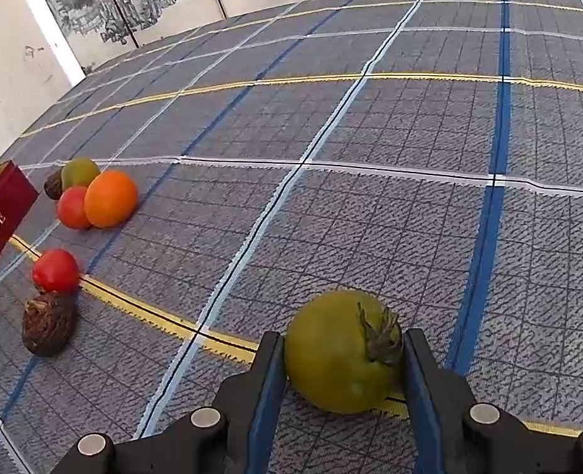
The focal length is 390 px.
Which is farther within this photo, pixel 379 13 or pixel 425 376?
pixel 379 13

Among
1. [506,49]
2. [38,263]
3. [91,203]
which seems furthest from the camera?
[506,49]

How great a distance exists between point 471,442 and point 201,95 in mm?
364

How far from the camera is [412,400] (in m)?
0.089

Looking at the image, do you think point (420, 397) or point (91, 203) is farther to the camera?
point (91, 203)

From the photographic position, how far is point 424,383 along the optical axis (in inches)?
3.32

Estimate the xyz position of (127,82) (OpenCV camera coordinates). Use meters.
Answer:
(-0.257, -0.234, 0.529)

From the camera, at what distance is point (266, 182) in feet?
0.708

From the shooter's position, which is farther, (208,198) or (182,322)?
(208,198)

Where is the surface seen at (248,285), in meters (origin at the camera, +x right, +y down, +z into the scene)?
(-0.019, 0.021, 0.170)

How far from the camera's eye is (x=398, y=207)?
0.172m

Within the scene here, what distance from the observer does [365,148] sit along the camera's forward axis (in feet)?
0.690

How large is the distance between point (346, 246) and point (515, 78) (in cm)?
17.8

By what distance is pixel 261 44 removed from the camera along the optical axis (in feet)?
1.365

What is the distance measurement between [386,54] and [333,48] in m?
0.061

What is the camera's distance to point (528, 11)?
0.303 metres

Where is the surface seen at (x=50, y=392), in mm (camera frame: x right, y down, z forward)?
(-130, 79, 166)

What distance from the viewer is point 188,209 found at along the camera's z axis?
0.227 metres

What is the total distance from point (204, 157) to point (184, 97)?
0.144 m

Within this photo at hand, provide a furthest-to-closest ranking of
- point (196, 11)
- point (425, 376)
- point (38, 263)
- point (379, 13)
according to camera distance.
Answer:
point (196, 11) → point (379, 13) → point (38, 263) → point (425, 376)

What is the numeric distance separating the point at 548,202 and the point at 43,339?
0.257 meters

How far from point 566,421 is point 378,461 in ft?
0.199

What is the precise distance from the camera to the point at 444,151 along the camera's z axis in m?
0.188
